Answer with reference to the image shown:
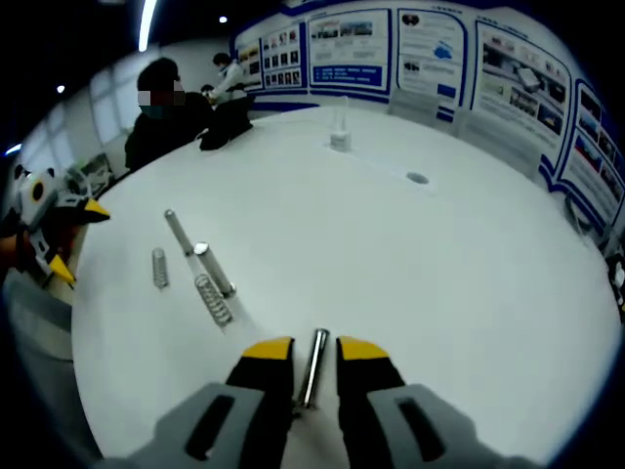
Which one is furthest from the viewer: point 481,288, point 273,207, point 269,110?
point 269,110

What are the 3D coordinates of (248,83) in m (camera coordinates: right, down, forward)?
(-1.320, -3.112, 2.993)

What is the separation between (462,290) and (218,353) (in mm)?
223

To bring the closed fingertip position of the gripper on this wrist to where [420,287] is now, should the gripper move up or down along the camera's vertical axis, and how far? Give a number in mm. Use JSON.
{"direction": "up", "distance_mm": 20}

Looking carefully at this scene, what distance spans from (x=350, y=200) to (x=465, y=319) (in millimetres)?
195

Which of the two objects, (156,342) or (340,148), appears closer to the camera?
(156,342)

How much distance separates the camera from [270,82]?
2617 millimetres

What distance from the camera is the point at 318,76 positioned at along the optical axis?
2.007 meters

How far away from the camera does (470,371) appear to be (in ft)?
0.341

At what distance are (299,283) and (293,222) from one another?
83 mm

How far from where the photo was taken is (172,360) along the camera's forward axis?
117mm

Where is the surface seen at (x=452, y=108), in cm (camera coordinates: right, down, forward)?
(120.4, -117.1, 122.2)

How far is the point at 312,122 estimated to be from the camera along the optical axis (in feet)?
1.959

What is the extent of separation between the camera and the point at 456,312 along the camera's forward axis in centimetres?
14.5

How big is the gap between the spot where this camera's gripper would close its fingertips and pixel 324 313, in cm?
3.0

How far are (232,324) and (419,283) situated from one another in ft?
0.543

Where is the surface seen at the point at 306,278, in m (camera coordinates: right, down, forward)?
(-0.008, 0.032, 0.178)

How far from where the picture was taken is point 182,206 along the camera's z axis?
0.272 metres

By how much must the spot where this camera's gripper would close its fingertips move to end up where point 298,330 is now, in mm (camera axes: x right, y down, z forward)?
(-17, 5, 19)

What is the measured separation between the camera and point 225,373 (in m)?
0.117

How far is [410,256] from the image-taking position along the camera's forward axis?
0.193m

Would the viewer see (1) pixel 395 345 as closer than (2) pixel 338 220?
Yes

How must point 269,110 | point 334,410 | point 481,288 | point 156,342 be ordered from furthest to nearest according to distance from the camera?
point 269,110 > point 481,288 > point 156,342 > point 334,410

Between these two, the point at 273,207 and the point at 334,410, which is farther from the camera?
the point at 273,207

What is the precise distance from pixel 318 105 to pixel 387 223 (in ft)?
9.051

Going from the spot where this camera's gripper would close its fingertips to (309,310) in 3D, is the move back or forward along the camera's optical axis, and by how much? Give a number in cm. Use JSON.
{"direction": "forward", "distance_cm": 3.1}

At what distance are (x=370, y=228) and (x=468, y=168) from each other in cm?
38.4
